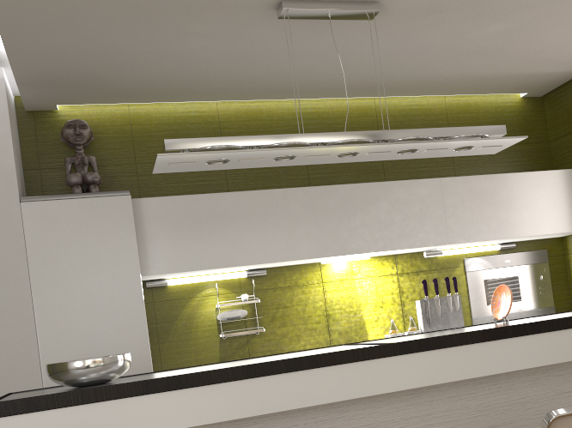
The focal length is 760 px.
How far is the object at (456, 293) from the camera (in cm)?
503.2
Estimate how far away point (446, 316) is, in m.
4.974
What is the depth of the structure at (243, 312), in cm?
462.4
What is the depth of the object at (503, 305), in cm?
382.8
